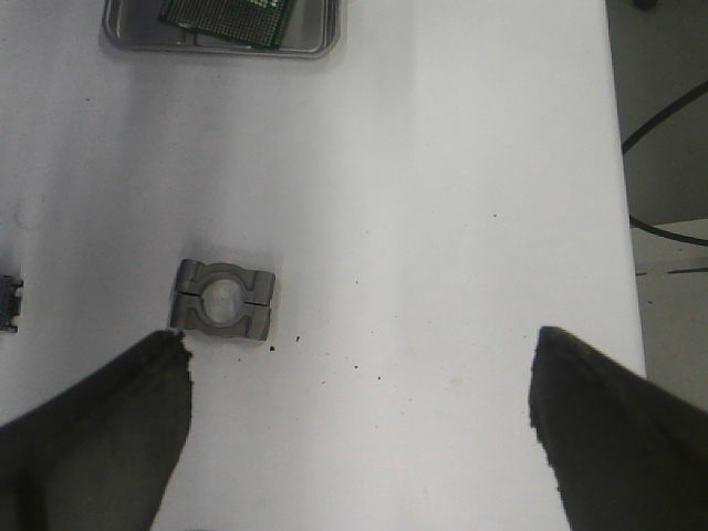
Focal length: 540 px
Question: Distance from camera: which is greater, the spot at pixel (x=222, y=487) or the spot at pixel (x=501, y=68)?
Answer: The spot at pixel (x=501, y=68) is further.

Question: Camera-wise, the spot at pixel (x=376, y=426) or the spot at pixel (x=642, y=389), which is closer?
Answer: That's the spot at pixel (x=642, y=389).

Question: What's the depth of the grey clamp block located at (x=226, y=312) in this frame?
Answer: Its depth is about 11.9 inches.

Question: i need the depth for the white desk located at (x=443, y=200)
Answer: It's roughly 12.9 inches from the lens.

Question: How far from the camera would you say the spot at pixel (x=51, y=184) is?
Answer: The camera is 12.6 inches from the spot at pixel (x=51, y=184).

